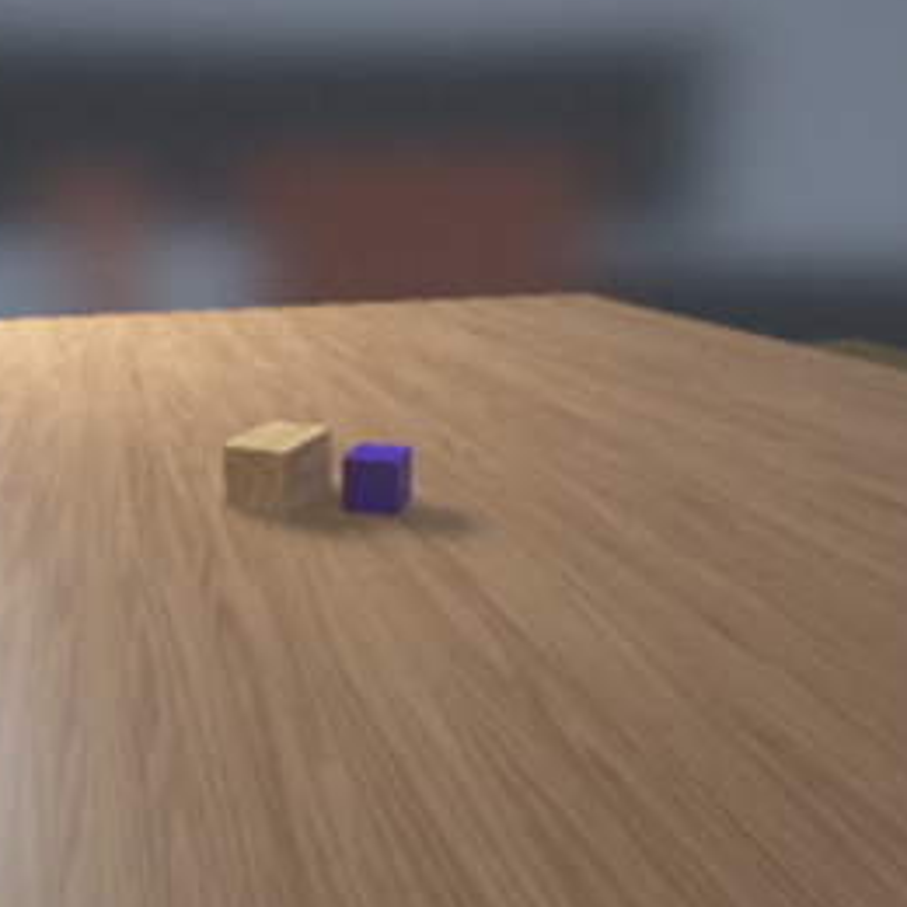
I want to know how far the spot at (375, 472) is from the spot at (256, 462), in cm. about 6.3 centimeters
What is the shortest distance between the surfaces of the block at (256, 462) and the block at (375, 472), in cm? about 2.1 centimeters
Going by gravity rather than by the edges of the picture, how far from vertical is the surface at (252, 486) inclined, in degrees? about 0 degrees
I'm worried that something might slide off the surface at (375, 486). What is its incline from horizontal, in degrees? about 90 degrees
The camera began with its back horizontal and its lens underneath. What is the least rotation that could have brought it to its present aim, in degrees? about 74 degrees
